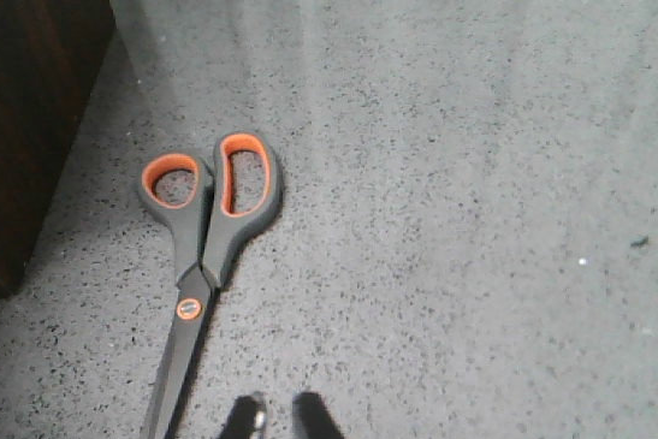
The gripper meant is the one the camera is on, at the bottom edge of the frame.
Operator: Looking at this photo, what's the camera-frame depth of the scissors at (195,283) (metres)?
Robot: 0.272 metres
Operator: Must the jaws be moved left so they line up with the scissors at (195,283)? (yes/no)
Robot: Yes
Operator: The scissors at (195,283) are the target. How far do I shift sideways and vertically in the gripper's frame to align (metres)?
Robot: Left: 0.036 metres; down: 0.028 metres
